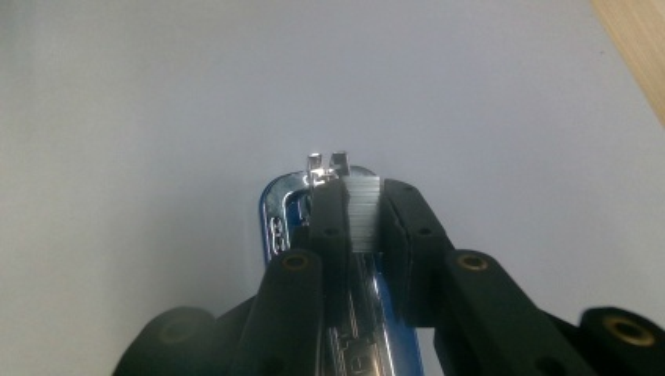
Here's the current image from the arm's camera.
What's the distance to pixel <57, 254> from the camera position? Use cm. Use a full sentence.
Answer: Pixel <57, 254> appears at a camera distance of 14 cm.
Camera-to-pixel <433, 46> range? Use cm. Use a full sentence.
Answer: Pixel <433, 46> appears at a camera distance of 20 cm.
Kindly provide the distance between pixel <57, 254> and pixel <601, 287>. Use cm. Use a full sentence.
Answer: Taking depth into account, pixel <57, 254> and pixel <601, 287> are 24 cm apart.
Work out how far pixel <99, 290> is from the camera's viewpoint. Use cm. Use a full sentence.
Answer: Seen from the camera, pixel <99, 290> lies at a depth of 14 cm.
